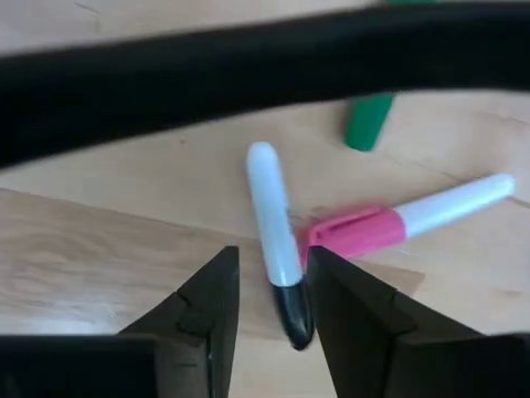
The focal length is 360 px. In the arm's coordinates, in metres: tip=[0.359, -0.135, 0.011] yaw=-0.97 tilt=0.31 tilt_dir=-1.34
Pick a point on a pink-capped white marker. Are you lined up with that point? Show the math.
Pink-capped white marker: pixel (378, 227)
Going straight down, the gripper lands at: (267, 249)
Gap right in the image ≈ 0.042 m
Gap up in the image ≈ 0.001 m
Image right, in the arm's axes = (cos(yaw), sin(yaw)) = (cos(-0.97), sin(-0.97)) = (0.565, -0.825)
Image up, in the arm's axes = (-sin(yaw), cos(yaw)) = (0.825, 0.565)
Move = gap right * image right + gap up * image up = 0.042 * (0.565, -0.825) + 0.001 * (0.825, 0.565) = (0.025, -0.034) m
Goal = tip + move = (0.359, -0.135) + (0.025, -0.034) = (0.384, -0.169) m
Length of the move = sqrt(0.025^2 + (-0.034)^2) = 0.042 m
Lined up (within 0.02 m)? 0.042 >= 0.02, so no
